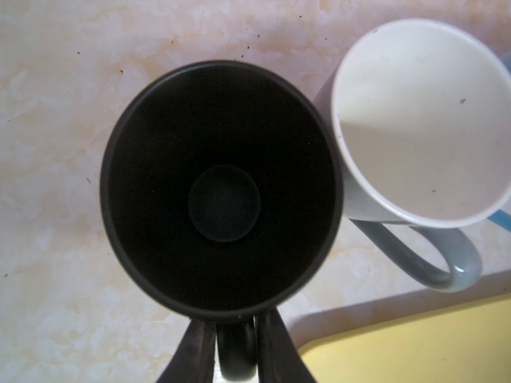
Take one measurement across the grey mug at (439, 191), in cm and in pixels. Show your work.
Real size: about 11.5 cm
Edges: (415, 19), (454, 292)
Size in the image = sqrt((454 - 415)^2 + (292 - 19)^2) = 276 px
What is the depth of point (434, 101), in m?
0.109
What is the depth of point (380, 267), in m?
0.174
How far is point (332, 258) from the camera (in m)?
0.174
